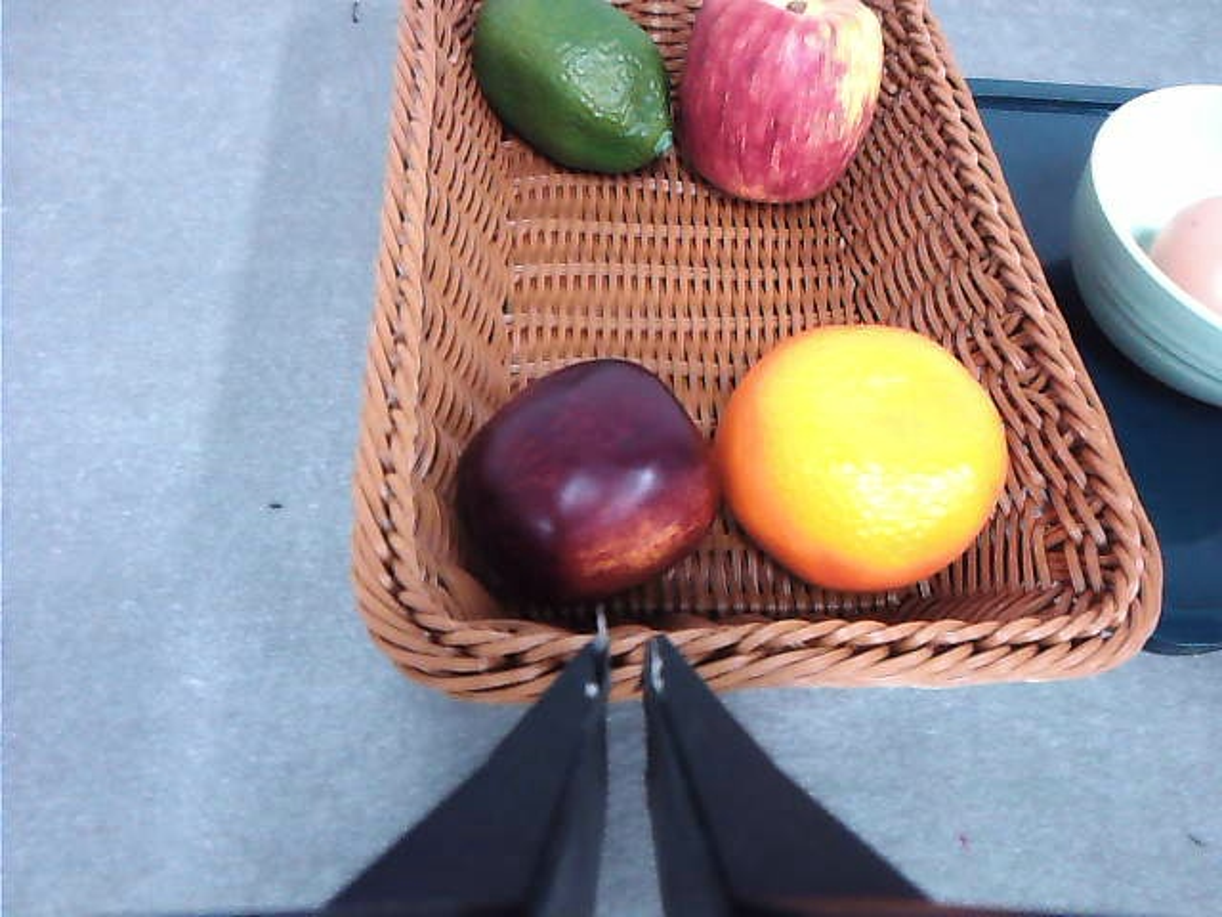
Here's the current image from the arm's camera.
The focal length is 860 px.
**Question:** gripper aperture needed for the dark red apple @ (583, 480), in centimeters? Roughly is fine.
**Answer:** Approximately 7 centimeters.

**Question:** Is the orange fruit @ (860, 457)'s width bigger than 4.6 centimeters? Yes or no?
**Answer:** yes

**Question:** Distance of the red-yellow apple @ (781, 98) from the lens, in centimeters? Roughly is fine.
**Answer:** It's about 29 centimeters away.

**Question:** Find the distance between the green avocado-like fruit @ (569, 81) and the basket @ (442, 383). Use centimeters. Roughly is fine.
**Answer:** roughly 13 centimeters

